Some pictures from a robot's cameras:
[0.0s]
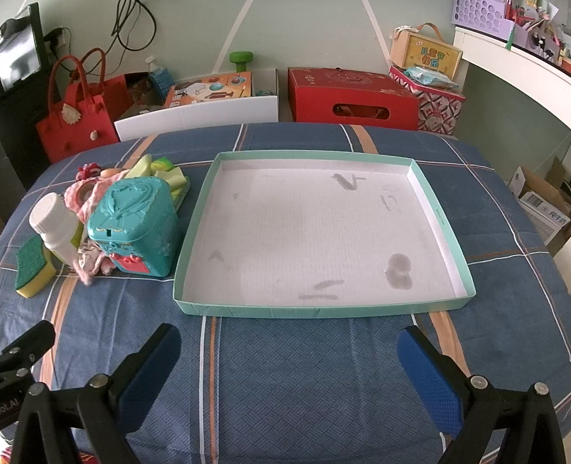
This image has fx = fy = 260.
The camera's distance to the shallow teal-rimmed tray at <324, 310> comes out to 0.217 meters.
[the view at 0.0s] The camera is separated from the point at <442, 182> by 0.372 meters.
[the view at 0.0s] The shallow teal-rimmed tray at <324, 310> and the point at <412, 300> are 0.099 meters apart.
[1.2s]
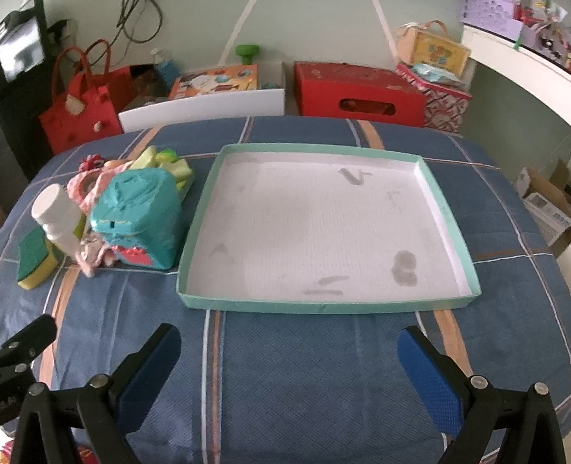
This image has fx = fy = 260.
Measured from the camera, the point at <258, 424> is 0.163 meters away.
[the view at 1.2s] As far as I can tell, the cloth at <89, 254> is 0.247 meters from the camera.
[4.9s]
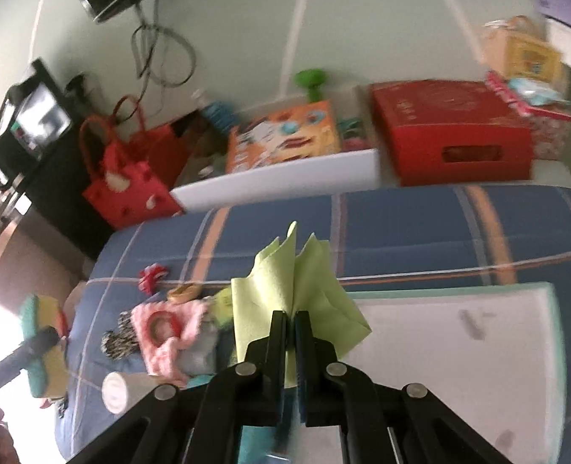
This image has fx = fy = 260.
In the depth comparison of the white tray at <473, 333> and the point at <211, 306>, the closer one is the white tray at <473, 333>.
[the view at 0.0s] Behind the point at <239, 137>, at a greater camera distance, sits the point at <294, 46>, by 0.215 meters.
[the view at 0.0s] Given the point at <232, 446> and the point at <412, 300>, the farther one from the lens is the point at <412, 300>.
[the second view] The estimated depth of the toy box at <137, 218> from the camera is 0.201 meters.
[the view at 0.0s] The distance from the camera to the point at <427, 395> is 0.069 meters.
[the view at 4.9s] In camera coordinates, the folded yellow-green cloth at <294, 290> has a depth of 0.132 meters.
